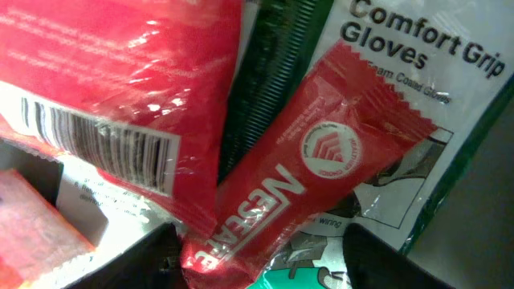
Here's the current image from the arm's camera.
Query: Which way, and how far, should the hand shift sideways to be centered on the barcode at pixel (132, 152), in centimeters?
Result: 3.0 to the left
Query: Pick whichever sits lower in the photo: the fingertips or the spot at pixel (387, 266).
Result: the spot at pixel (387, 266)
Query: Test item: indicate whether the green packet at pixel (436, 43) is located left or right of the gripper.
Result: right
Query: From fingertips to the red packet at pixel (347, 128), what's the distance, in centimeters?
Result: 5.1
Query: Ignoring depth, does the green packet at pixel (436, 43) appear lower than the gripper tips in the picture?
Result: no
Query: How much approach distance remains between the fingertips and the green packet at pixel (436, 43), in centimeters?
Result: 1.3
